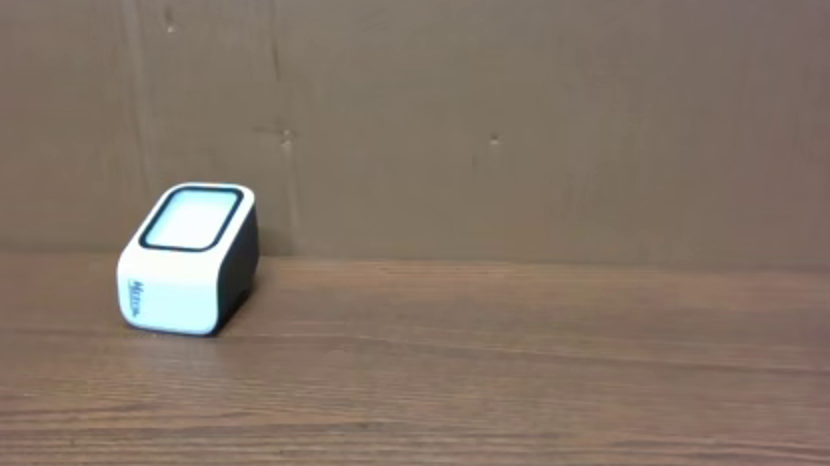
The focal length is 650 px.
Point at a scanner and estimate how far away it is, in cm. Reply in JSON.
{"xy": [187, 261], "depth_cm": 50.7}
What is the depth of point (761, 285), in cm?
55.8
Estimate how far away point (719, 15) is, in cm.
51.2
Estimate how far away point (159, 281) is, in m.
0.51
